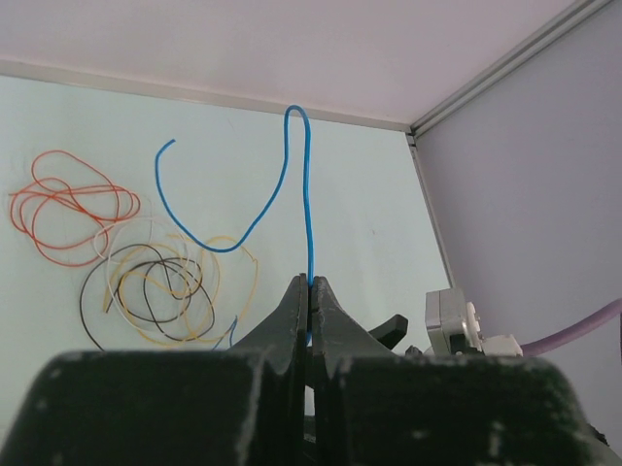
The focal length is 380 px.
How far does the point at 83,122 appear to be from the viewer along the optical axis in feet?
1.69

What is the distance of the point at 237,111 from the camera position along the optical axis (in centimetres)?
65.5

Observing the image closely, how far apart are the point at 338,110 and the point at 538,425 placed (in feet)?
2.67

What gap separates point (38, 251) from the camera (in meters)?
0.44

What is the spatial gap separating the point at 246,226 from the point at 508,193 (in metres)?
0.53

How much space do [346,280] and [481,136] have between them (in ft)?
1.45

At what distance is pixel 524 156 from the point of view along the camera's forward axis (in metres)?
0.74

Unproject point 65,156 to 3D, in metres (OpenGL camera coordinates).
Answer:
(-0.325, 0.104, -0.491)

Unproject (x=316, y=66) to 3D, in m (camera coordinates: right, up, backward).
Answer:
(0.003, 0.290, -0.645)

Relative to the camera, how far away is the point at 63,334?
43.3 cm

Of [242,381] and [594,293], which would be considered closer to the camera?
[242,381]

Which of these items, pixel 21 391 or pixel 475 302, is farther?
pixel 475 302

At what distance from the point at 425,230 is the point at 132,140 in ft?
1.91

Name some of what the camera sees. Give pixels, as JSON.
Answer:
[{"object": "blue cable", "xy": [306, 193]}]

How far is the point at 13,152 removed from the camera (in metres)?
0.46

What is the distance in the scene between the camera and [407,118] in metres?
0.90

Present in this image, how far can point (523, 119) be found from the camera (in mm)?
733

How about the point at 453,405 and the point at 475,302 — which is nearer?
the point at 453,405
